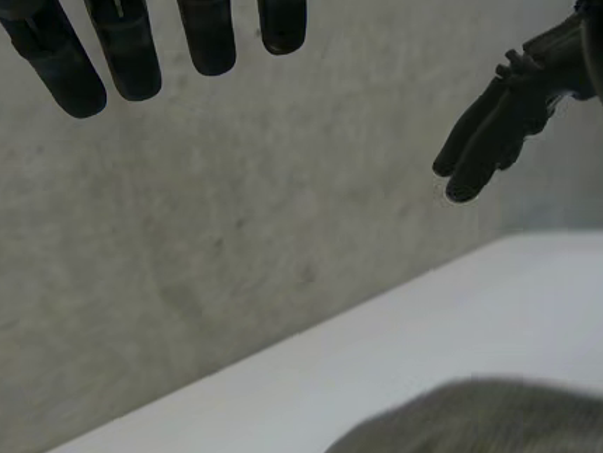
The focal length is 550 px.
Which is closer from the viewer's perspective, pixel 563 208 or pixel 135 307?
pixel 135 307

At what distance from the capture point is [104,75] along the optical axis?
2.069ft

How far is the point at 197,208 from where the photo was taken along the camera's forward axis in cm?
68.3

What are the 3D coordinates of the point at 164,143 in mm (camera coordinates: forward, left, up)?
(664, 164, 99)

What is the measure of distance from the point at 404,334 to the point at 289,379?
151mm

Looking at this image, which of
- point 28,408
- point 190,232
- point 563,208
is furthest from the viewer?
point 563,208

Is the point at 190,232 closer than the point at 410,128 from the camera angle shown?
Yes

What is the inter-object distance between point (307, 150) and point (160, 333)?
318mm

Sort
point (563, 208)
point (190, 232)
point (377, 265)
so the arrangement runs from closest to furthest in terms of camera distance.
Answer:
point (190, 232), point (377, 265), point (563, 208)

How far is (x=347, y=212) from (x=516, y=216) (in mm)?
397

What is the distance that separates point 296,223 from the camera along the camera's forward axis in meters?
0.761

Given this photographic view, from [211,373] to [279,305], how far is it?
0.130 m

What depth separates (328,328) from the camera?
0.740 metres

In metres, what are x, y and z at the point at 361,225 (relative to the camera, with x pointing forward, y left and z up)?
(0.822, -0.089, 0.001)

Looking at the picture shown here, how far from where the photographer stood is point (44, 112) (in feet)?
1.945

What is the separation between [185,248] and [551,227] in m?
0.752

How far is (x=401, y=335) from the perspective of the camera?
0.654m

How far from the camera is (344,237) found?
2.642ft

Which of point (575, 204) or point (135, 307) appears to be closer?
point (135, 307)

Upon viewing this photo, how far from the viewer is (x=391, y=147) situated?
0.861 meters

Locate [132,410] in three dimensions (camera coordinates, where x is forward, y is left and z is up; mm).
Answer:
(627, 197, -214)

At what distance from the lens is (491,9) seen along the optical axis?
100.0cm

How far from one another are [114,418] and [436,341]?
37.6cm
